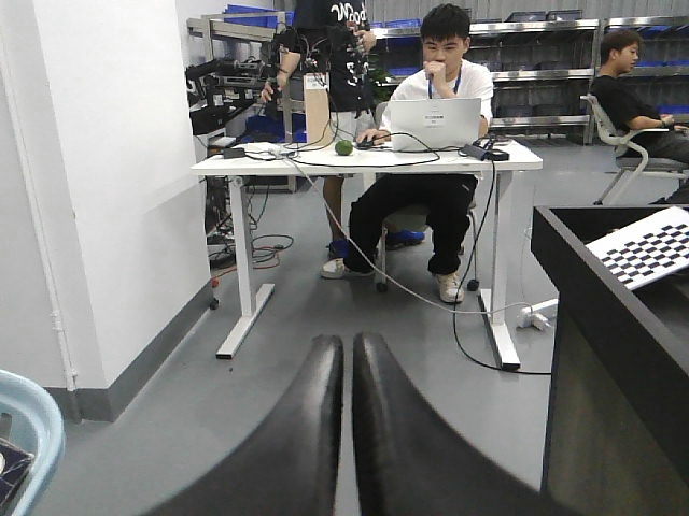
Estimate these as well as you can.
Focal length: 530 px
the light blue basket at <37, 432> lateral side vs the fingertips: left
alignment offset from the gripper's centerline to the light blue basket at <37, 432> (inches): left: 8 and down: 7
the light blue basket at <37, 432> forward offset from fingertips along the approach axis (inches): 7
